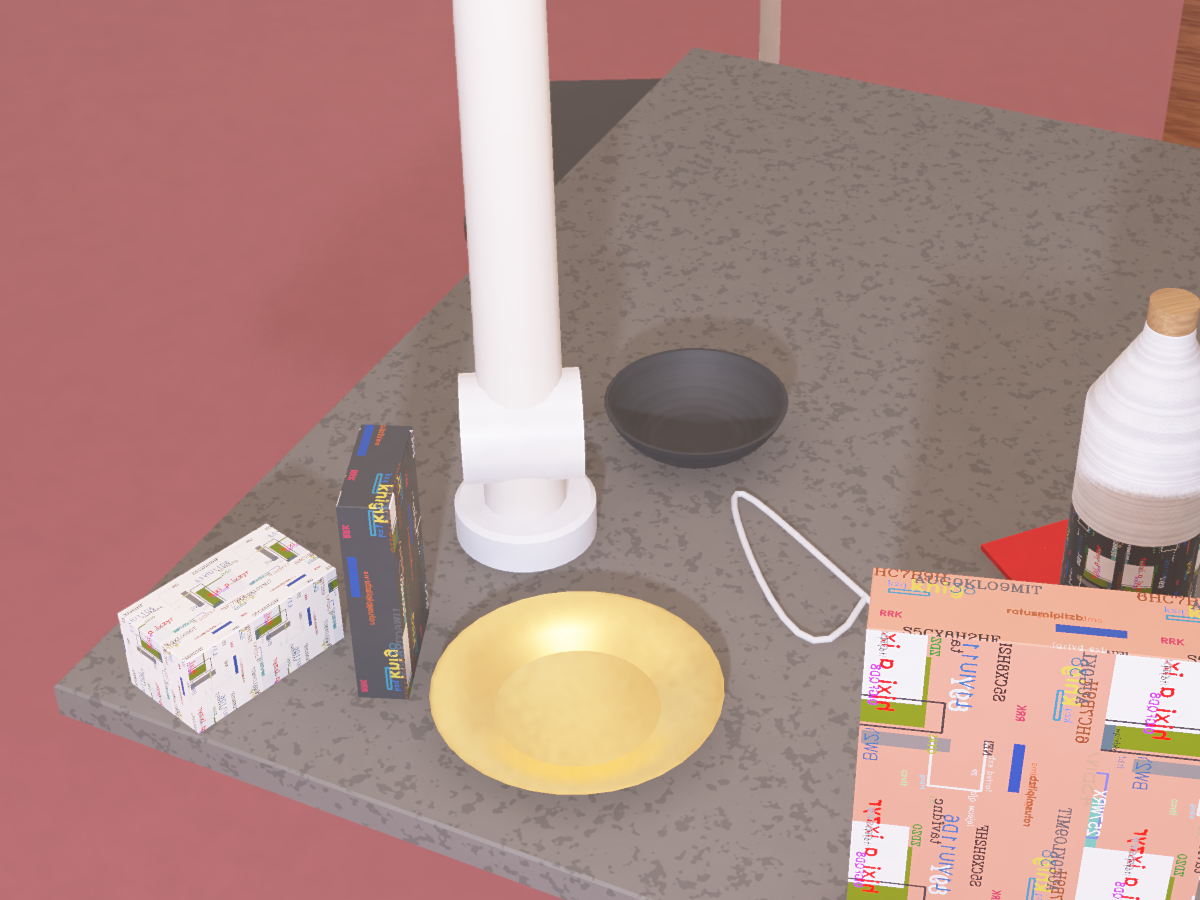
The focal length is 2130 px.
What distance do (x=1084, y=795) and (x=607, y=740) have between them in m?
0.364

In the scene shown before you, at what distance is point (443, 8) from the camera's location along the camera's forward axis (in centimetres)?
424.5

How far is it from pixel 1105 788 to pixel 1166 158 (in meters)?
1.032

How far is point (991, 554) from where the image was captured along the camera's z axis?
1581 millimetres

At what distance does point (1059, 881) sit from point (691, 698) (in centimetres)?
31.3

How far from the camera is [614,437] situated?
1.714 meters

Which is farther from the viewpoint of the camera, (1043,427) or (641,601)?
(1043,427)

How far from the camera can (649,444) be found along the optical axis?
1698mm

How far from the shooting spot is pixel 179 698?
4.749 feet

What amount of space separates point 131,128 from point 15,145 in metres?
0.206

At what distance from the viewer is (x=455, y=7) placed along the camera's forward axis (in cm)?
141.8

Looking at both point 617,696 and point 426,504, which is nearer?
point 617,696

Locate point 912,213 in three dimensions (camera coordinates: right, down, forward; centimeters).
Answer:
(29.1, -22.0, 198.5)

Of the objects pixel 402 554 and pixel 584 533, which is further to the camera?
pixel 584 533

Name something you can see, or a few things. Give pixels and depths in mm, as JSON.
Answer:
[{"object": "plate", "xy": [576, 692], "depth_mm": 1472}, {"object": "box", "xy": [232, 626], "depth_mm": 1441}]

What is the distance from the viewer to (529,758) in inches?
55.94

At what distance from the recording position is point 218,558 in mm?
1498

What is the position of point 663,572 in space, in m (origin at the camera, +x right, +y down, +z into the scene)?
(0.047, 0.091, 1.579)
